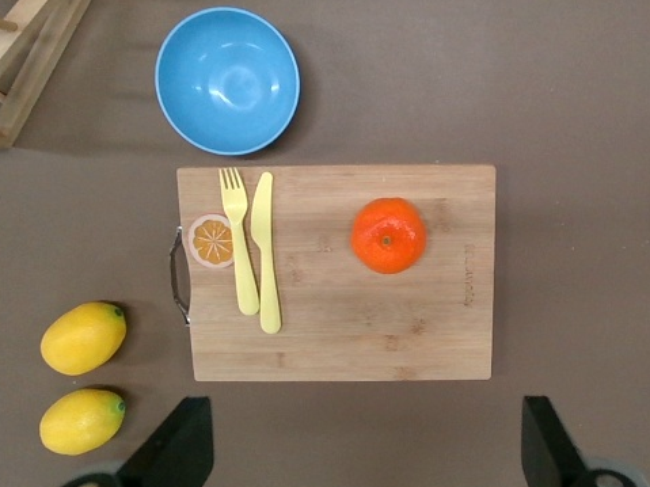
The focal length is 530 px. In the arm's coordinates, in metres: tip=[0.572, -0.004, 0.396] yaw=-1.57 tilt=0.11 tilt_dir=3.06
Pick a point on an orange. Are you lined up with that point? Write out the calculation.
Orange: pixel (390, 234)
Where the gripper would land: (394, 201)
Error right in the image ≈ -0.004 m
Error up in the image ≈ -0.026 m
Image right, in the arm's axes = (cos(yaw), sin(yaw)) = (cos(-1.57), sin(-1.57)) = (0.001, -1.000)
Image up, in the arm's axes = (-sin(yaw), cos(yaw)) = (1.000, 0.001)
Move = error right · image right + error up · image up = -0.004 · (0.001, -1.000) + (-0.026) · (1.000, 0.001) = (-0.026, 0.004) m
Goal = tip + move = (0.572, -0.004) + (-0.026, 0.004) = (0.546, 0.000) m
Distance to move = √((-0.026)² + 0.004²) = 0.026 m
Lined up (within 0.02 m)? 0.026 ≥ 0.02, so no
